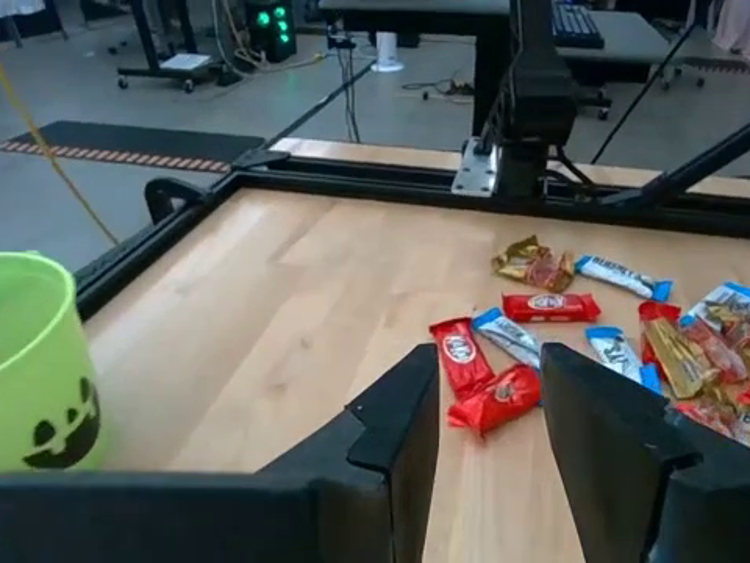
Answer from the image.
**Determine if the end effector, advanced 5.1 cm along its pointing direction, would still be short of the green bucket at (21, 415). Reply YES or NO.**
YES

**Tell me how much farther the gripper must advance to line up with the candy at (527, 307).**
328 mm

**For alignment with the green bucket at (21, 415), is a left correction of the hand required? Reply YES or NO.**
YES

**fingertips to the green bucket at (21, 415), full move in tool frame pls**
left by 229 mm, then down by 96 mm, then forward by 124 mm

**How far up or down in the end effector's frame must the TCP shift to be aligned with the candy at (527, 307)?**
down by 119 mm

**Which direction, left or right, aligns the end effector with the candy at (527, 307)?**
right

